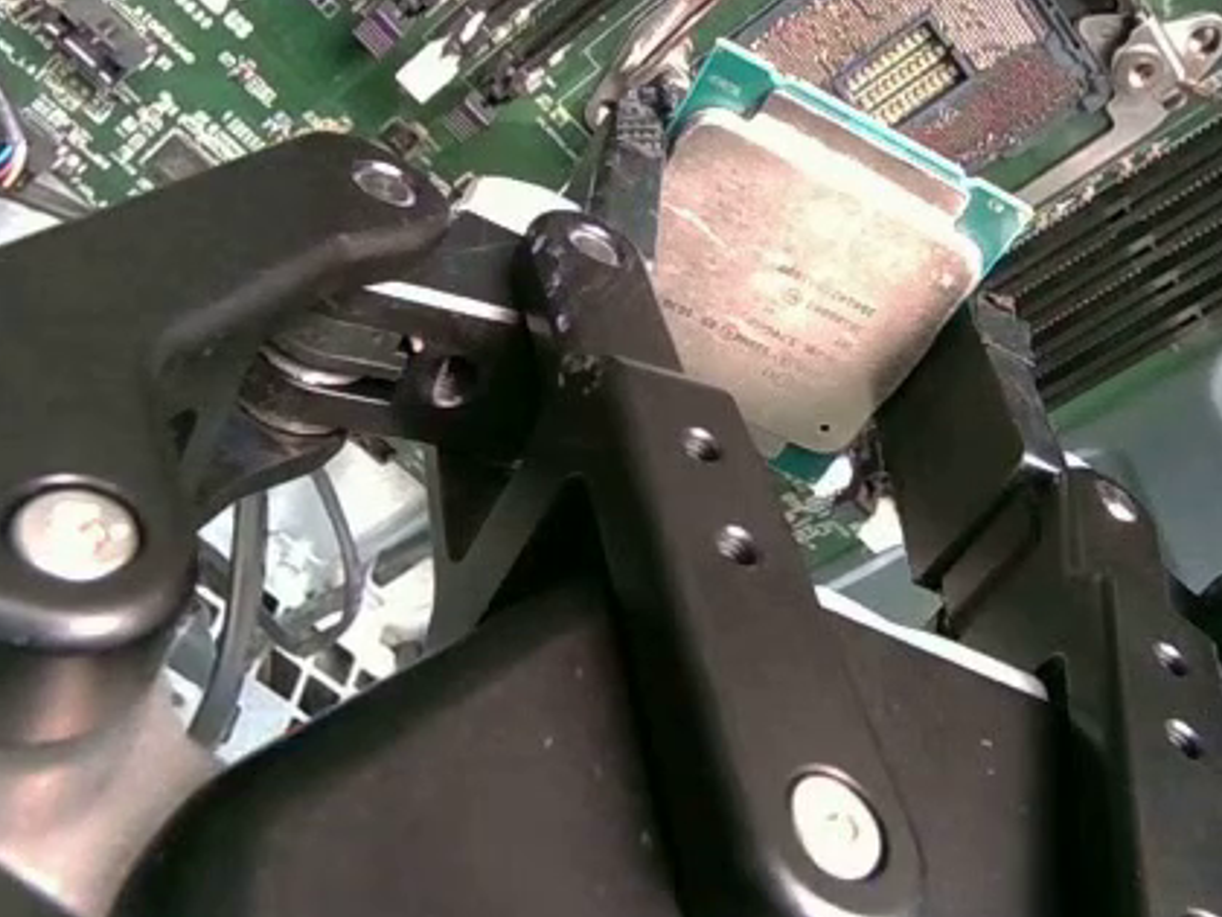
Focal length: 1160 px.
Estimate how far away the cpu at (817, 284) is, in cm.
14.8
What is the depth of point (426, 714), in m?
0.066
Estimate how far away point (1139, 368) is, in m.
0.246
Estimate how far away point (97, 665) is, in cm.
5.9
